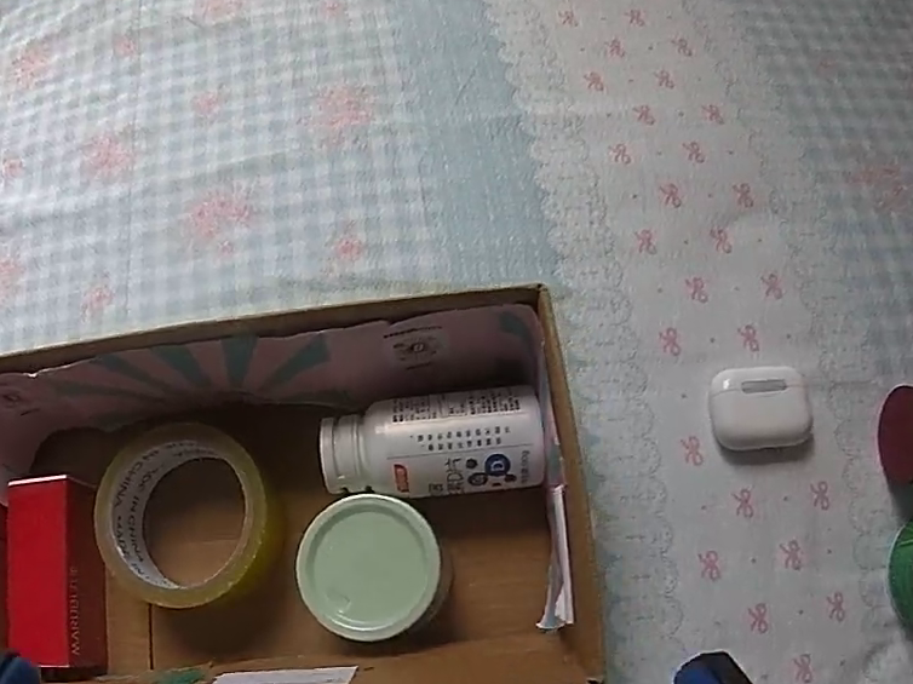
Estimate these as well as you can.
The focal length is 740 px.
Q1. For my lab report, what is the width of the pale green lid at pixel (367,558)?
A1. approx. 2.7 inches

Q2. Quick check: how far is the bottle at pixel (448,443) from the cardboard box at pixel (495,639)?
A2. approx. 3.8 inches

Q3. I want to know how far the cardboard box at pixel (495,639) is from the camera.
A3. approx. 13.6 inches

